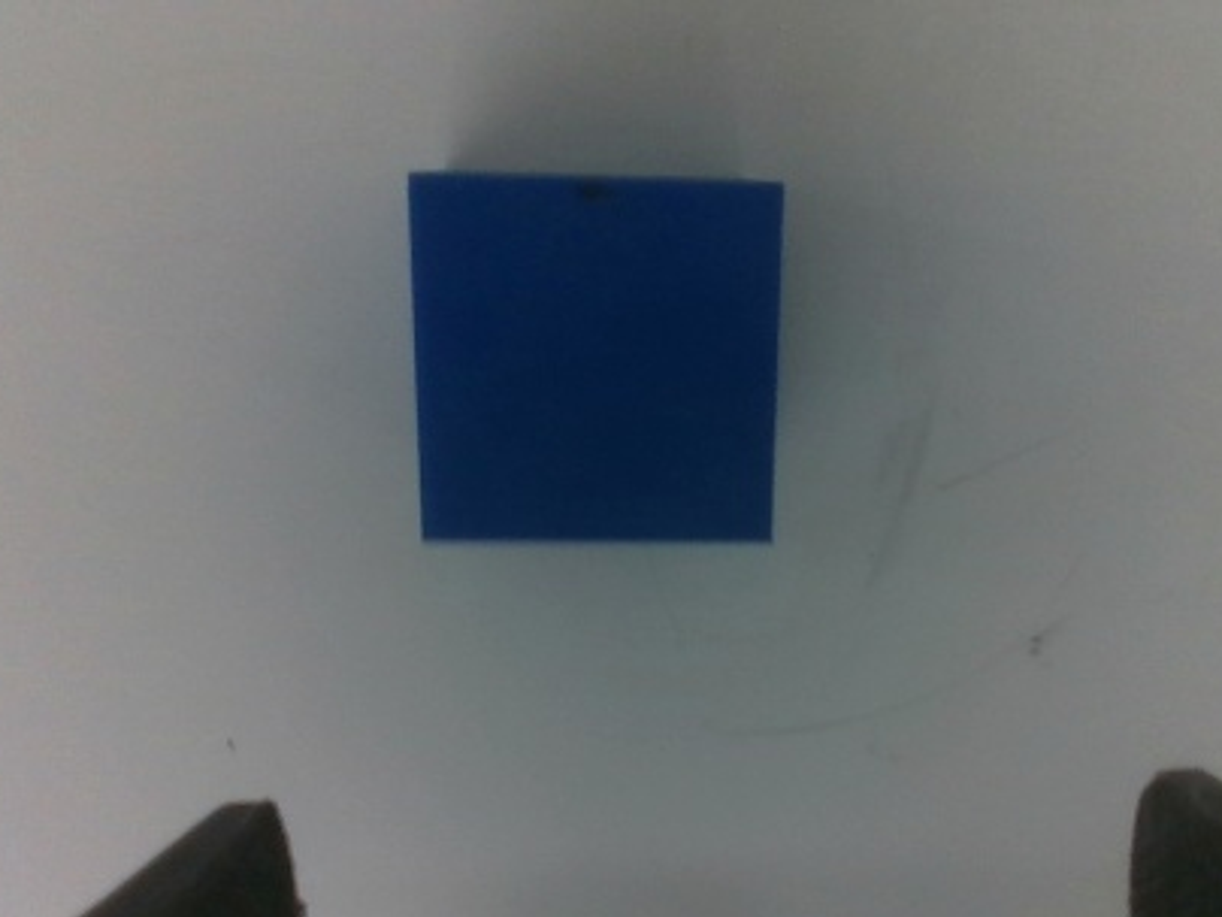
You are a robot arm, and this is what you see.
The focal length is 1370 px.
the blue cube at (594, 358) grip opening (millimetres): 53
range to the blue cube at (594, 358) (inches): 7.8
